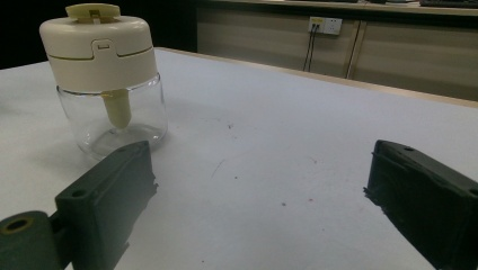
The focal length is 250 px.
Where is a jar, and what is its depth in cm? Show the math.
Location: (106, 84)
Endpoints: (57, 90), (156, 64)
Size in the image = √((156 - 57)² + (90 - 64)²) = 102 px
True size ≈ 8.1 cm
Distance from the camera = focal length · true size / size in the image = 250 · 8.1 / 102 = 19.9 cm
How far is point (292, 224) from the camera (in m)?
0.171
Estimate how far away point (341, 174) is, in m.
0.216
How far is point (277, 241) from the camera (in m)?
0.160
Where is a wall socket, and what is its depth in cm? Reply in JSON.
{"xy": [326, 24], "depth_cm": 136.4}
